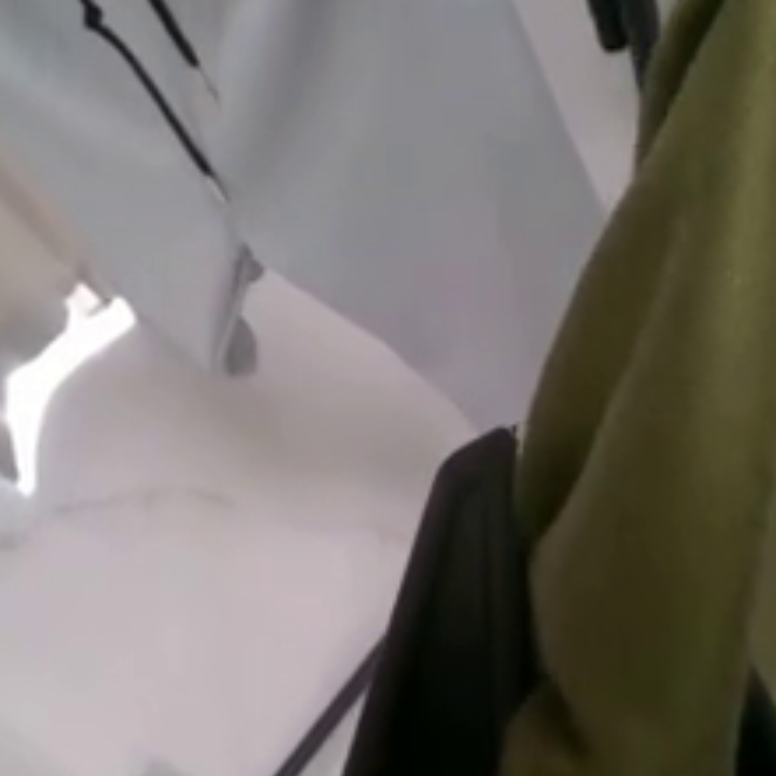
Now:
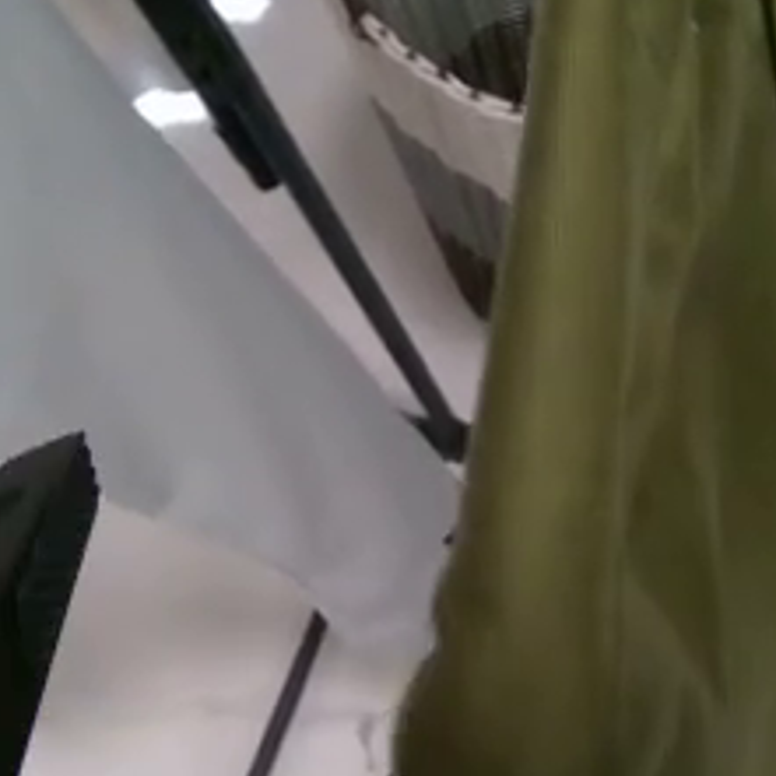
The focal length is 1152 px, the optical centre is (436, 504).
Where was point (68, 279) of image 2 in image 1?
[419, 123]
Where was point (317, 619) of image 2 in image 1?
hidden
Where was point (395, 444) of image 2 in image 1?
hidden
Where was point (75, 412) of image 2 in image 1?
[376, 249]
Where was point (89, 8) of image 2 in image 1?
out of view
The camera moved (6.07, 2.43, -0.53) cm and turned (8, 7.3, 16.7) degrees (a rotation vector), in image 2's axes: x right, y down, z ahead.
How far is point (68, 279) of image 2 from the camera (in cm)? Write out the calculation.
In image 1: (419, 123)
Lens distortion: small
With the camera's turn undone = (419, 123) rotated by (-8, -7.3, -16.7) degrees = (192, 330)
Parallax in x = 192 - 68 = 124 px
Pixels from centre = 192 - 436 = -244 px
Depth = (focal length * move right - pixels from centre * move ahead) / parallax = (1152 * 6.07 - (-244) * (-0.53)) / 124 = (6992.64 - 129.32) / 124 = 6863.32 / 124 = 55.3 cm
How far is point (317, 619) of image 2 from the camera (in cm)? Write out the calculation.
In image 1: hidden, so can't triangulate
Estimated depth: about 119.0 cm
